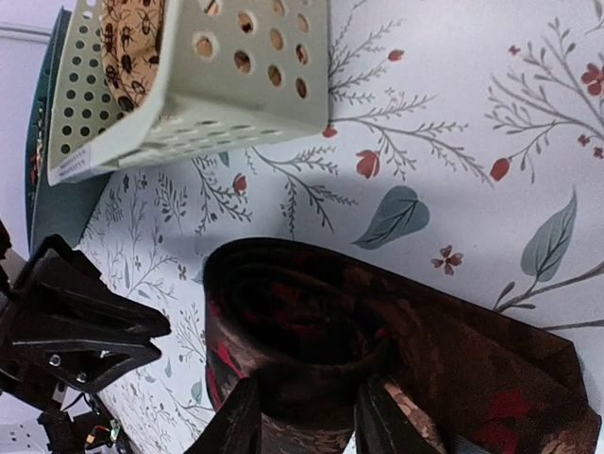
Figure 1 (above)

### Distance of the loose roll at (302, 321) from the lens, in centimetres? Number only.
11.4

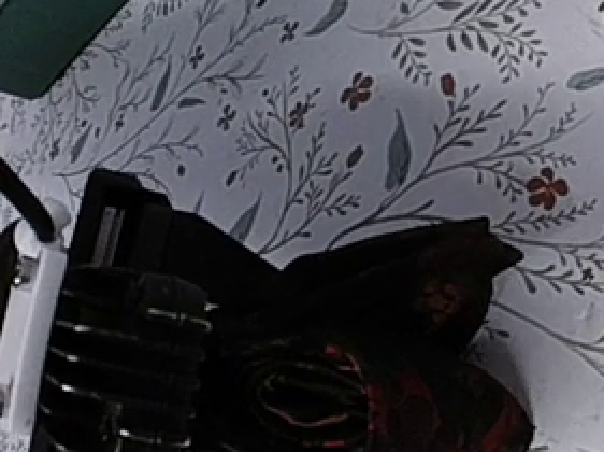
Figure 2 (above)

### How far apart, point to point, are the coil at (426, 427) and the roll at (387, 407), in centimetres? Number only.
1.4

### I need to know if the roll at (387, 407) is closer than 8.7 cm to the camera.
no

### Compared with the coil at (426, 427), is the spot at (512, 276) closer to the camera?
no

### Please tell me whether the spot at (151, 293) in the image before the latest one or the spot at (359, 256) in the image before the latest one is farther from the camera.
spot at (151, 293) in the image before the latest one

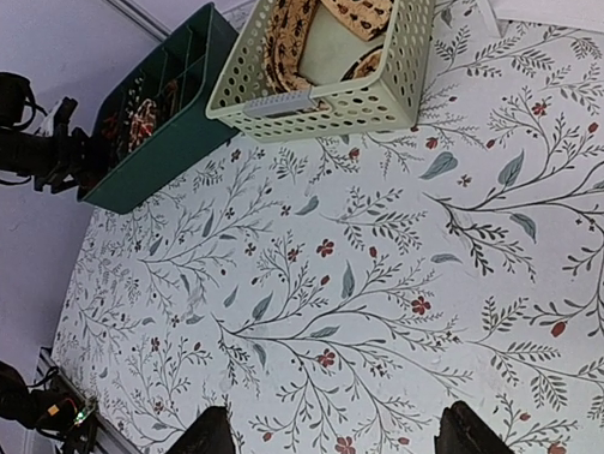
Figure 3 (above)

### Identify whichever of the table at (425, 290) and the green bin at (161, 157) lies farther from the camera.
green bin

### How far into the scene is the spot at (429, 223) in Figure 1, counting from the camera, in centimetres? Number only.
11.3

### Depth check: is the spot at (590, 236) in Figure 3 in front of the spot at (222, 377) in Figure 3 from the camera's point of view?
yes

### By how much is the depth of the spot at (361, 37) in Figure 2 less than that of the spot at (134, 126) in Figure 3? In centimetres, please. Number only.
25.3

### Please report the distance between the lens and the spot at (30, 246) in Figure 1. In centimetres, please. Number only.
33.5

